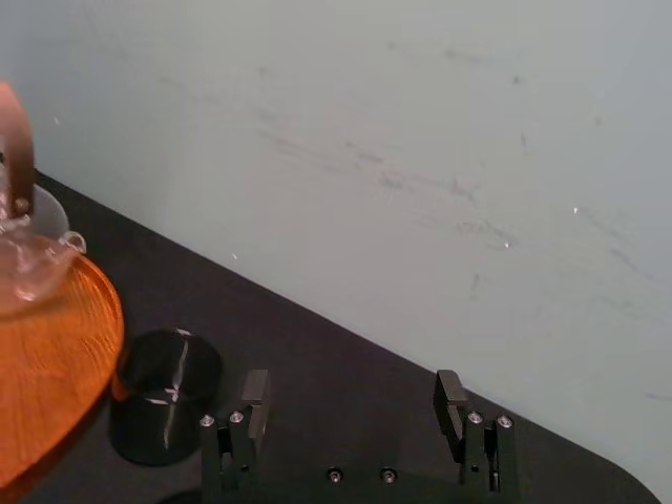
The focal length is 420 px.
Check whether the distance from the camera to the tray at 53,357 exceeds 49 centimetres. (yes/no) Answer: no
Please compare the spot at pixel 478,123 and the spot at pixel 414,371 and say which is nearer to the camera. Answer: spot at pixel 478,123
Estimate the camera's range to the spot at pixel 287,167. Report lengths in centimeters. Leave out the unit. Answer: 43.9
